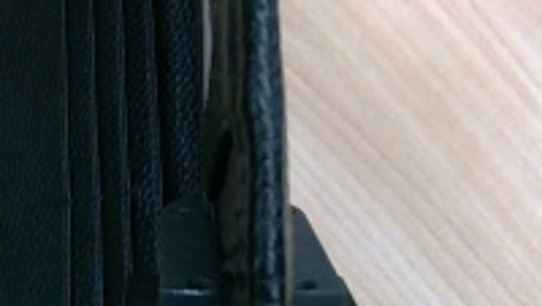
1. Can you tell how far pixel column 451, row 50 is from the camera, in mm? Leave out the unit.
289
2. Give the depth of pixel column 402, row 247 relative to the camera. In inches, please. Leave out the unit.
9.6
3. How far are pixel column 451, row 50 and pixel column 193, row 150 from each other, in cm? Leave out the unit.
18.8
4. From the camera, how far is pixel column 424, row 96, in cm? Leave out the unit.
27.5
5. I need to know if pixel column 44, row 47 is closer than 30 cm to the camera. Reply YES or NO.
YES.
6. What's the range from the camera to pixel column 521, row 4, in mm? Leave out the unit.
312
